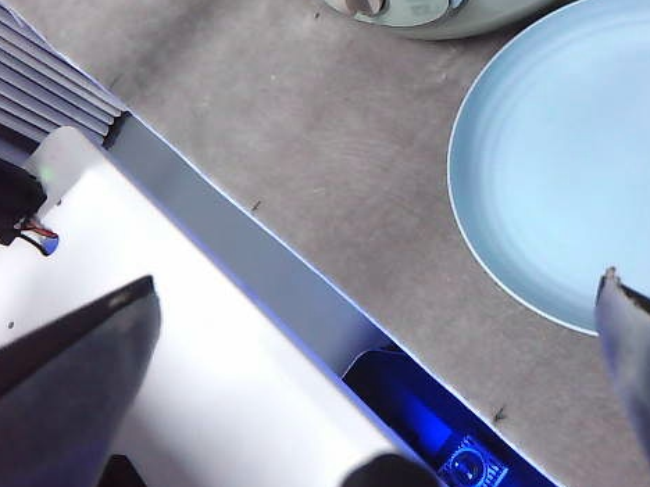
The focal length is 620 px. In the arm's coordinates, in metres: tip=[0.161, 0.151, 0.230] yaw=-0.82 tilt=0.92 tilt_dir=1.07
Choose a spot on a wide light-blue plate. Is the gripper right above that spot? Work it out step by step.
Wide light-blue plate: at (634, 138)
Spot straight below the gripper: (542, 414)
Gap right in the picture ~ 0.068 m
Gap up in the picture ~ 0.140 m
Picture right, in the arm's axes = (cos(yaw), sin(yaw)) = (cos(-0.82), sin(-0.82)) = (0.682, -0.731)
Picture up, in the arm's axes = (-sin(yaw), cos(yaw)) = (0.731, 0.682)
Move = gap right * picture right + gap up * picture up = 0.068 * (0.682, -0.731) + 0.140 * (0.731, 0.682) = (0.149, 0.046) m
New position = tip + move = (0.161, 0.151) + (0.149, 0.046) = (0.310, 0.197) m
Length of the move = sqrt(0.149**2 + 0.046**2) = 0.156 m
Lined up (within 0.02 m)? 0.156 >= 0.02, so no
